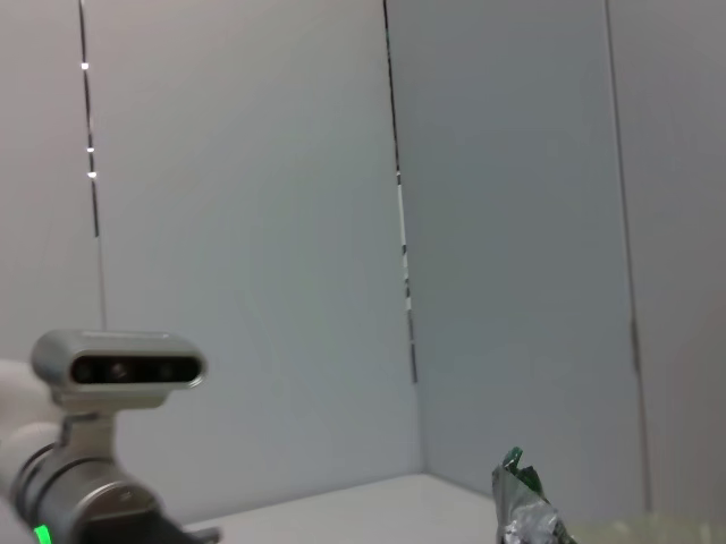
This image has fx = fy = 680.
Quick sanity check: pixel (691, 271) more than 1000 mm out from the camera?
No.

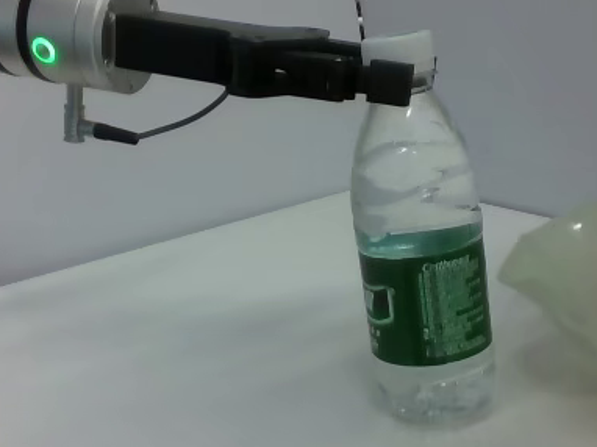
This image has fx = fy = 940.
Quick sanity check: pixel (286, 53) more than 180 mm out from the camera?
Yes.

